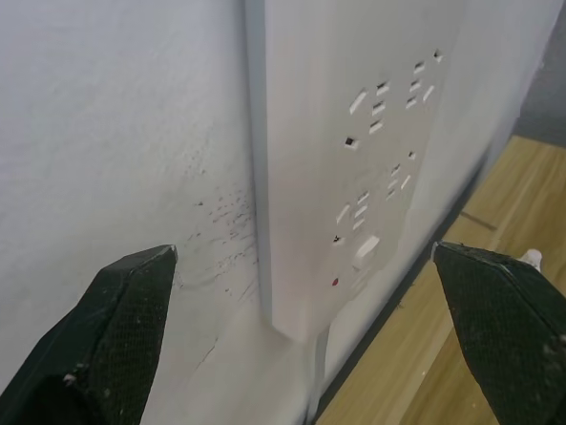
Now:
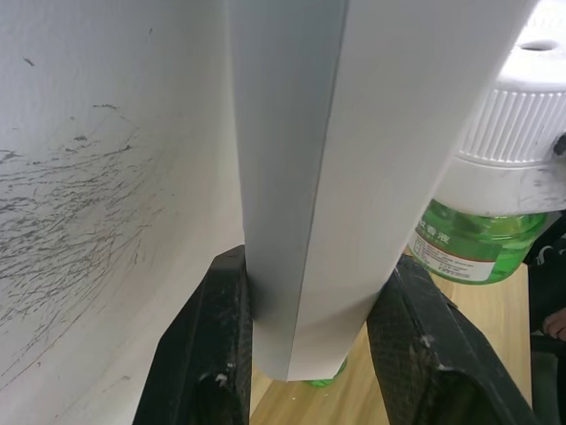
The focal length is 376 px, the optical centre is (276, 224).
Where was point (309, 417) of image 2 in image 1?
hidden
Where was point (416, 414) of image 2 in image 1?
on the gripper
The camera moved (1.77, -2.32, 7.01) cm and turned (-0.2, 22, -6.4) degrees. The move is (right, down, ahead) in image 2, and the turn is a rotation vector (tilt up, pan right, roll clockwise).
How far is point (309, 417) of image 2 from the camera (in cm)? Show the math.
Match in image 1: hidden, so can't triangulate
Estimated depth: about 29.8 cm
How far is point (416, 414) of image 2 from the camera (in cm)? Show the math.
Match in image 1: it moves with the camera, so can't triangulate
Estimated depth: about 6.2 cm
